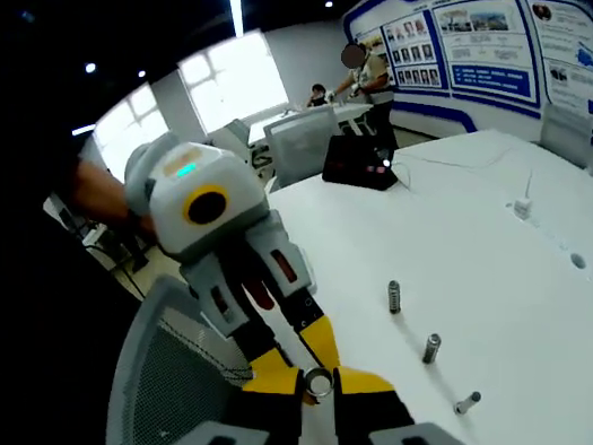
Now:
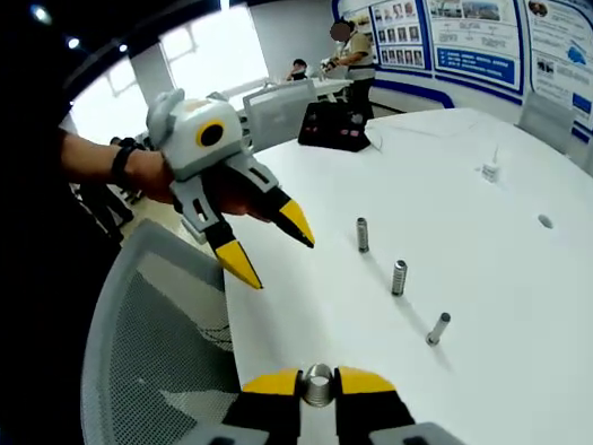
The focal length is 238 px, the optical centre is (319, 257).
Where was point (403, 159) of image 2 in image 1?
[433, 198]
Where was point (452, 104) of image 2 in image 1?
[473, 124]
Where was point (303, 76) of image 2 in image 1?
[322, 101]
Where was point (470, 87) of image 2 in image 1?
[488, 104]
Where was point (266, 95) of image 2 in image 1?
[286, 124]
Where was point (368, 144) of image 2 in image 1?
[396, 180]
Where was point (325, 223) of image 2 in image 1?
[354, 278]
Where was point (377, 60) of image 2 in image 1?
[394, 81]
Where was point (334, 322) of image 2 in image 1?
hidden
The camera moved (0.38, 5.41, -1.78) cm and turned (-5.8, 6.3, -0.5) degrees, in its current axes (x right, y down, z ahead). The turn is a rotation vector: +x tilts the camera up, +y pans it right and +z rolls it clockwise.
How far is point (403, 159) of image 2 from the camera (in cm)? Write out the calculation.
Match in image 1: (433, 198)
Lens distortion: too large to triangulate
Estimated depth ~ 52.1 cm
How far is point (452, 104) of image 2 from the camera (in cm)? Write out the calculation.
Match in image 1: (473, 124)
Lens distortion: too large to triangulate
Estimated depth ~ 194.8 cm
